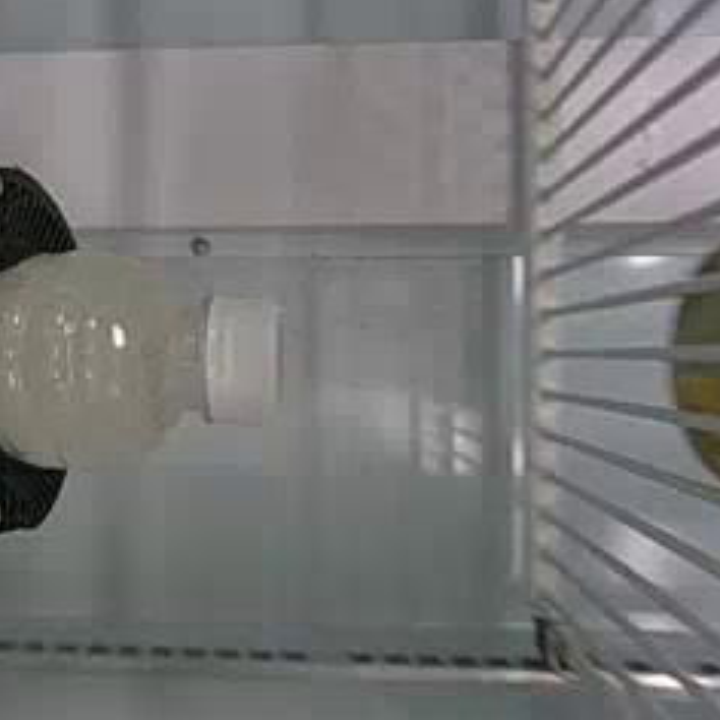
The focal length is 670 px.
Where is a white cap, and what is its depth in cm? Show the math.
Position in the image: (239, 318)
Edge pixels: (242, 300), (242, 422)
Span in pixels = 422 - 300 = 122 px
Actual span ~ 2.8 cm
Distance = focal length * actual span / span in pixels = 670 * 2.8 / 122 = 15.4 cm
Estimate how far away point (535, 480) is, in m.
0.28
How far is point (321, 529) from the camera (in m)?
0.32
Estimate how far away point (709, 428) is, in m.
0.16
